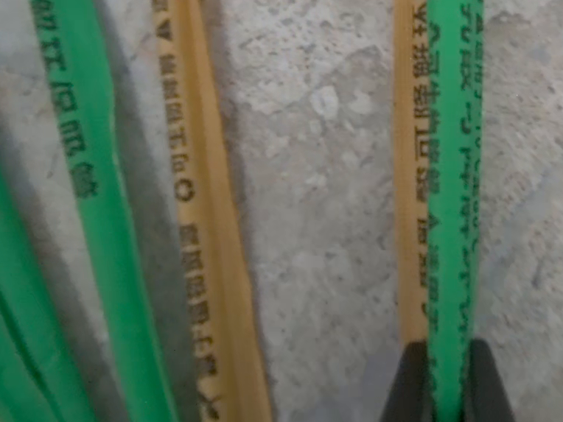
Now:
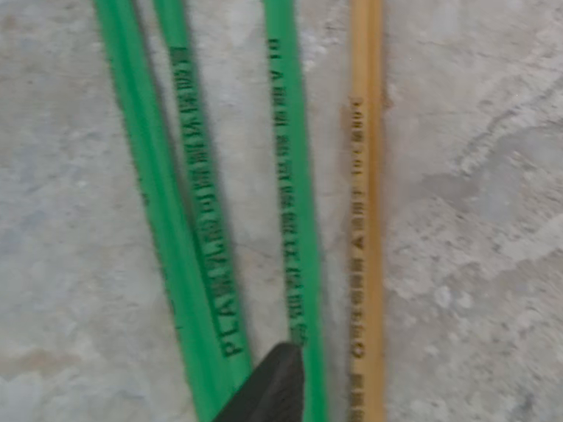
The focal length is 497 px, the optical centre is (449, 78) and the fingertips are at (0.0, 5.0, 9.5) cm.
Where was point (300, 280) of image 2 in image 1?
[73, 98]
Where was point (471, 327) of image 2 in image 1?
[375, 140]
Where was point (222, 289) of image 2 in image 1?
out of view
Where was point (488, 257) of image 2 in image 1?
[392, 37]
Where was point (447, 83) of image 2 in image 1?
out of view
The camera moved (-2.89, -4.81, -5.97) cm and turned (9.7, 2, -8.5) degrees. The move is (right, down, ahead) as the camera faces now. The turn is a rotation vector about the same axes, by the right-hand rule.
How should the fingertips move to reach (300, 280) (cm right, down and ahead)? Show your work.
Same point in image 1: (73, 98)
Lens distortion: small
With the camera's turn undone = (73, 98) rotated by (-9.7, -2, 8.5) degrees = (35, 125)
Parallax in x = 35 - 300 = -265 px
Pixels from centre = 35 - 449 = -414 px
Depth = (focal length * move right - pixels from centre * move ahead) / parallax = (497 * (-2.89) - (-414) * (-5.97)) / (-265) = (-1436.33 - 2471.58) / (-265) = -3907.91 / (-265) = 14.7 cm
Right of the camera ~ -4.4 cm
Down from the camera ~ 5.6 cm
Offset = (right, down, depth) - fingertips = (-4.4, 5.6, 14.7) - (0.0, 5.0, 9.5) = (-4.4, 0.6, 5.2) cm
Between the fingers? no
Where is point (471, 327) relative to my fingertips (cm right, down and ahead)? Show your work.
Same point in image 1: (375, 140)
Lens distortion: small
With the camera's turn undone = (375, 140) rotated by (-9.7, -2, 8.5) degrees = (339, 215)
Parallax in x = 339 - 471 = -132 px
Pixels from centre = 339 - 449 = -110 px
Depth = (focal length * move right - pixels from centre * move ahead) / parallax = (497 * (-2.89) - (-110) * (-5.97)) / (-132) = (-1436.33 - 656.7) / (-132) = -2093.03 / (-132) = 15.9 cm
Right of the camera ~ 0.7 cm
Down from the camera ~ 7.5 cm
Offset = (right, down, depth) - fingertips = (0.7, 7.5, 15.9) - (0.0, 5.0, 9.5) = (0.7, 2.5, 6.4) cm
Between the fingers? no
